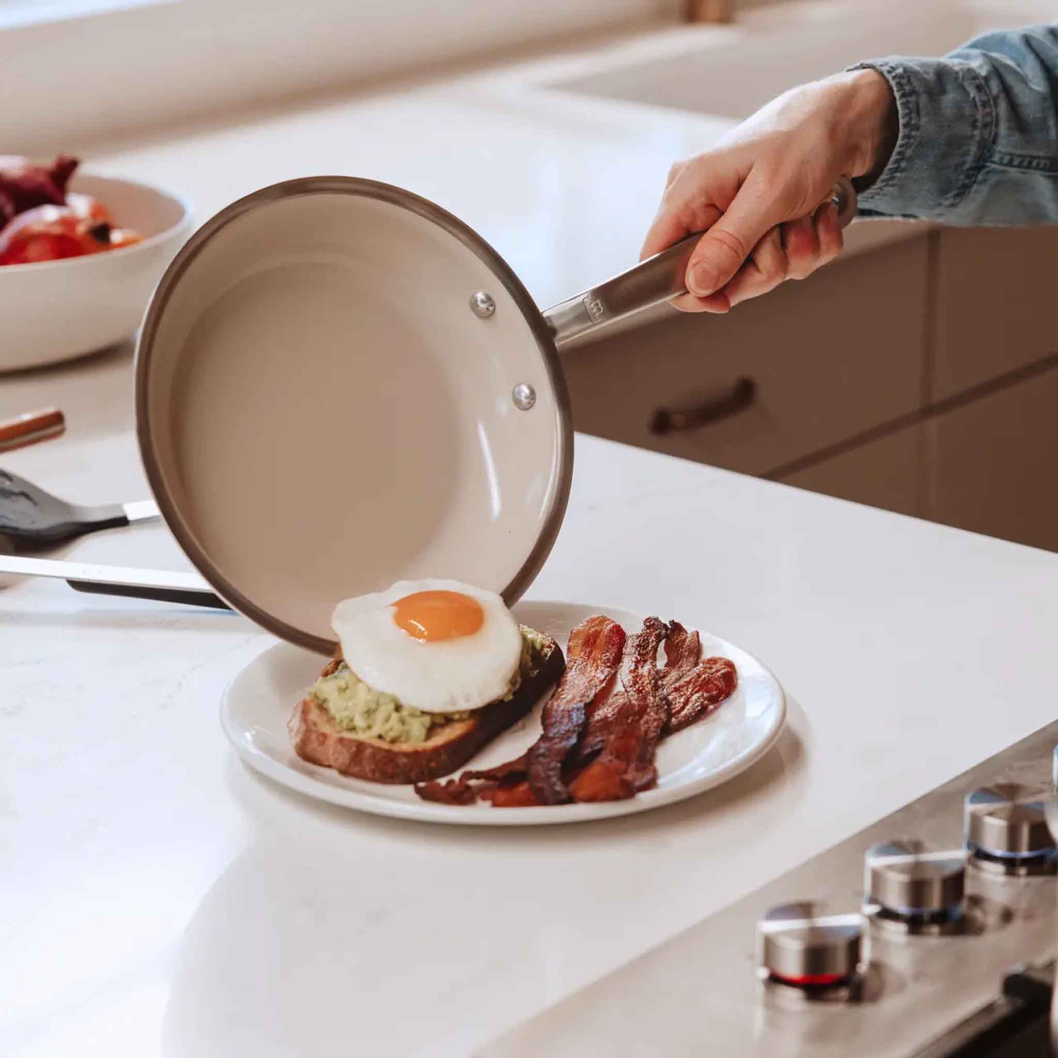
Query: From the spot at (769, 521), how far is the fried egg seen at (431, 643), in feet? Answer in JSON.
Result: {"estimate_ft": 1.0}
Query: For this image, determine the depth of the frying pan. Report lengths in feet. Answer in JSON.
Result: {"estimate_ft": 4.1}
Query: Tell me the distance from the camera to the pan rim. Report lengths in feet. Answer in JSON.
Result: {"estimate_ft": 4.1}
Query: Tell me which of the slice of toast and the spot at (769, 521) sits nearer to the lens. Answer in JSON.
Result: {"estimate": "slice of toast"}
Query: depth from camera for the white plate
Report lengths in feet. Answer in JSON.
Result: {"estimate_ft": 3.6}
